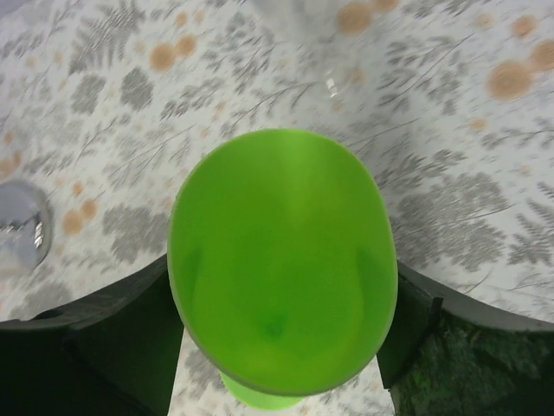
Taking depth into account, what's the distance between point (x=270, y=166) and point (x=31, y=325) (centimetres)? 9.4 centimetres
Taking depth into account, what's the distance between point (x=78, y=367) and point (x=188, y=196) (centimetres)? 6.2 centimetres
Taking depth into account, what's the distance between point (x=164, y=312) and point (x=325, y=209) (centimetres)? 7.5 centimetres
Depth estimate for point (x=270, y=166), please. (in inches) 5.4 inches
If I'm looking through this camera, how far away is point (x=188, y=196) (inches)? 4.5 inches
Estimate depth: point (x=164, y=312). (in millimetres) 111 millimetres
